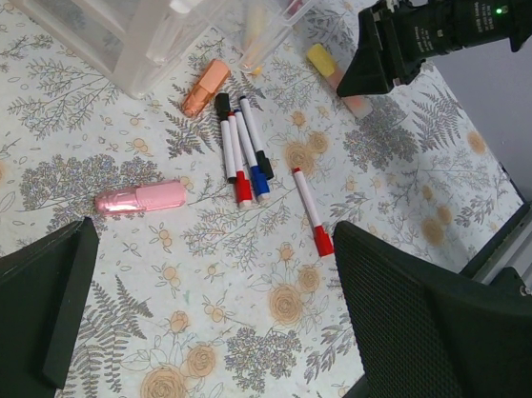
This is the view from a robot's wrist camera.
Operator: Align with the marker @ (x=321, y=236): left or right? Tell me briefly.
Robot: I'd say right.
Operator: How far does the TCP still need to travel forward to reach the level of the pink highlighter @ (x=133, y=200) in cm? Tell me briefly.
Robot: Approx. 14.3 centimetres.
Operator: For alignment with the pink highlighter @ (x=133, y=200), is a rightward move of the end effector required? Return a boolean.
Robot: False
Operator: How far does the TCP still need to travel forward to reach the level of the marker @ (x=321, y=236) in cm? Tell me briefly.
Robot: 16.0 centimetres more.
